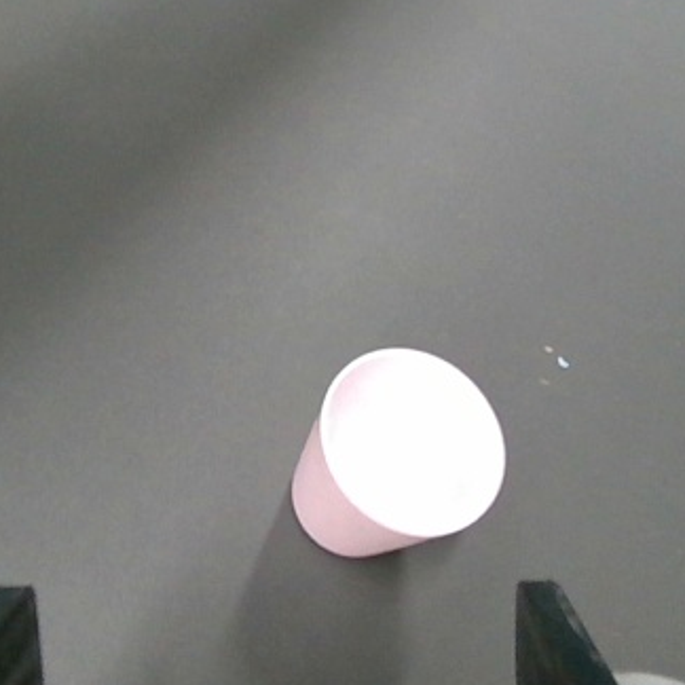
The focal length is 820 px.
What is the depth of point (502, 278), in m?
0.48
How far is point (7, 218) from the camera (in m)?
0.40
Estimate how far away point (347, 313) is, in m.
0.43
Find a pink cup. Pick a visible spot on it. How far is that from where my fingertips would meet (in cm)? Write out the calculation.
Where the fingertips would meet: at (280, 638), depth ≈ 16.4 cm
Pink cup: at (402, 457), depth ≈ 36.6 cm
Forward = object depth - fingertip depth = 36.6 - 16.4 = 20.2 cm
Right of the fingertips ≈ 4.2 cm
Down from the fingertips ≈ -0.5 cm
Straight-line distance = sqrt(forward^2 + right^2 + down^2) = sqrt(20.2^2 + 4.2^2 + (-0.5)^2) = 20.6 cm
